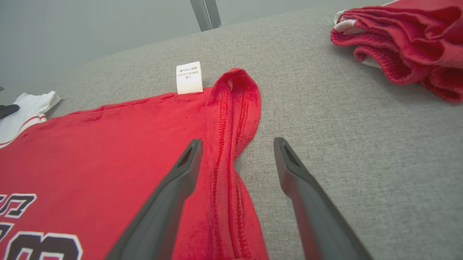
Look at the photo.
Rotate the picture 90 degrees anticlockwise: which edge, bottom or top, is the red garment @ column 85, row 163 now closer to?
Bottom.
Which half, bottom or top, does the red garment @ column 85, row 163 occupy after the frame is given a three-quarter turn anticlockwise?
Top.
